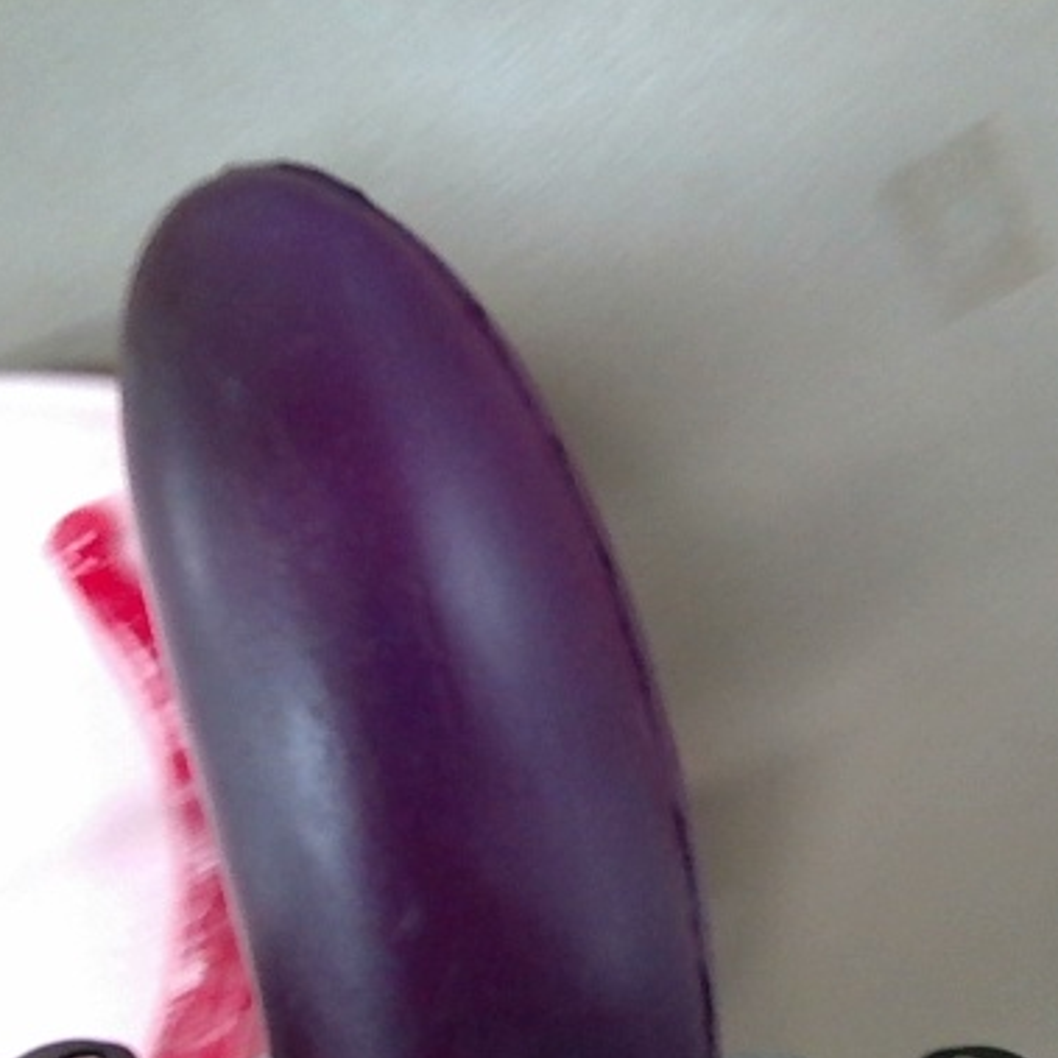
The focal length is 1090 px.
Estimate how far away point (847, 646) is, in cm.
21.5
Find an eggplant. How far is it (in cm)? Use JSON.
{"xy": [414, 674], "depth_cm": 7.8}
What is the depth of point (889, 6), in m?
0.179
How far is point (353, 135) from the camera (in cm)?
17.5
